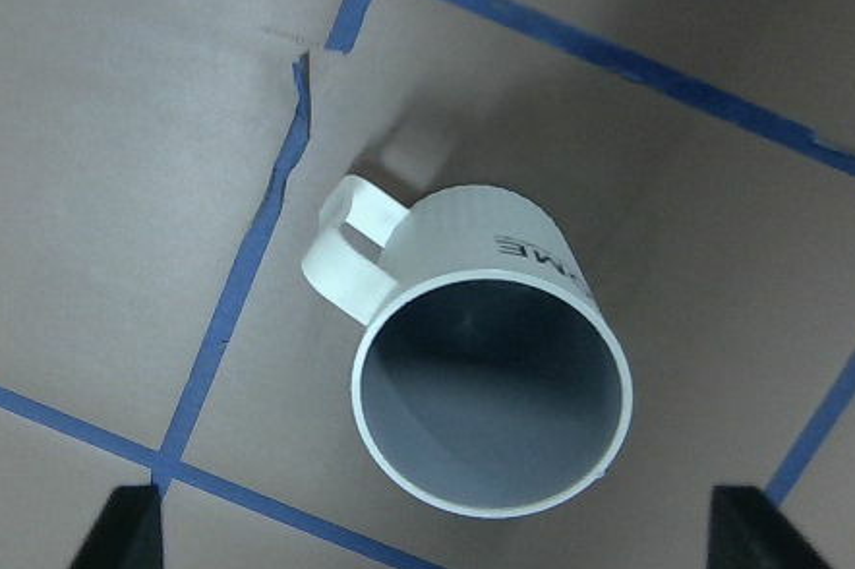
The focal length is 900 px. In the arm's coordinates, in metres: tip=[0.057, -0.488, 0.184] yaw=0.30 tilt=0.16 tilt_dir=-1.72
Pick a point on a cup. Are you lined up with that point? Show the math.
Cup: at (490, 384)
Spot straight below the gripper: (427, 280)
Offset right in the image ≈ 0.024 m
Offset up in the image ≈ -0.068 m
Image right, in the arm's axes = (cos(yaw), sin(yaw)) = (cos(0.30), sin(0.30)) = (0.955, 0.296)
Image up, in the arm's axes = (-sin(yaw), cos(yaw)) = (-0.296, 0.955)
Move = offset right · image right + offset up · image up = 0.024 · (0.955, 0.296) + (-0.068) · (-0.296, 0.955) = (0.043, -0.058) m
Goal = tip + move = (0.057, -0.488) + (0.043, -0.058) = (0.100, -0.546) m
Distance to move = √(0.043² + (-0.058)²) = 0.072 m
Lined up (within 0.02 m)? 0.072 ≥ 0.02, so no
